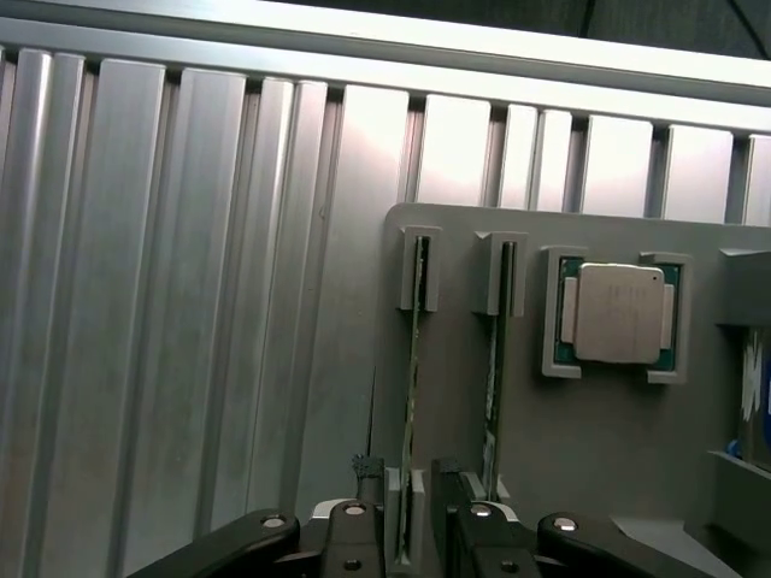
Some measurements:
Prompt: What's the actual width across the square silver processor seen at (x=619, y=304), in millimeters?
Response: Around 38mm across.

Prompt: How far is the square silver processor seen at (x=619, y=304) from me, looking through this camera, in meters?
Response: 0.206m.

